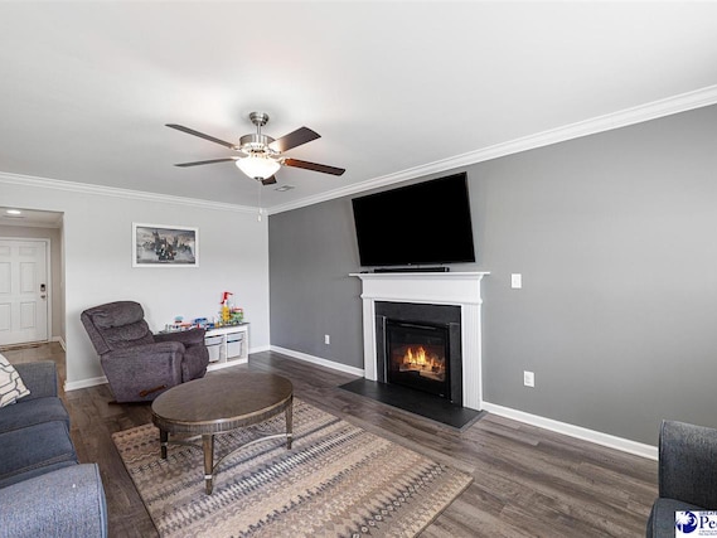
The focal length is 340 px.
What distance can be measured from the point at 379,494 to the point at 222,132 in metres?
2.69

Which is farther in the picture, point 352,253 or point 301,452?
point 352,253

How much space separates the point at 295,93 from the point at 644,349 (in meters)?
2.90

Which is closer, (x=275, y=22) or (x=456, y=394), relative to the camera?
(x=275, y=22)

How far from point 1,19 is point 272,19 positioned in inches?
45.0

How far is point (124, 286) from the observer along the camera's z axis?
14.0ft

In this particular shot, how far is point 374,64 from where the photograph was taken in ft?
5.95

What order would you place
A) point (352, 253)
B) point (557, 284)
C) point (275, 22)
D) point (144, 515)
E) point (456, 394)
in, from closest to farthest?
point (275, 22), point (144, 515), point (557, 284), point (456, 394), point (352, 253)

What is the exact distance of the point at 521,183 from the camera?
2.95 m

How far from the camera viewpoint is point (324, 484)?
6.85 ft

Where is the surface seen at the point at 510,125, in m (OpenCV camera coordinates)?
(1.15, -1.08, 2.61)

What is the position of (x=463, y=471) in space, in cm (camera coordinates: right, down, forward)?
(67, 131, 222)

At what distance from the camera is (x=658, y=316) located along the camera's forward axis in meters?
2.37

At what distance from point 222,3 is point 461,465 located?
2.84 m

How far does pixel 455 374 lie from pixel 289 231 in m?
3.24

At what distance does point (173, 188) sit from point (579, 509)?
4775mm

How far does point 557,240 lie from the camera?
2.77 m

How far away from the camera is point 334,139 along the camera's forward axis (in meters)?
2.80

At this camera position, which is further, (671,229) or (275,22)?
(671,229)

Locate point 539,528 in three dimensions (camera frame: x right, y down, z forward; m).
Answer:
(0.91, 1.31, 1.75)

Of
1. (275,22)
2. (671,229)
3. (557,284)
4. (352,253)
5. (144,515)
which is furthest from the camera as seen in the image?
(352,253)

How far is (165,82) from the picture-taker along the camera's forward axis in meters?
1.92

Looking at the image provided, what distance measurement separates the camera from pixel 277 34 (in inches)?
61.7
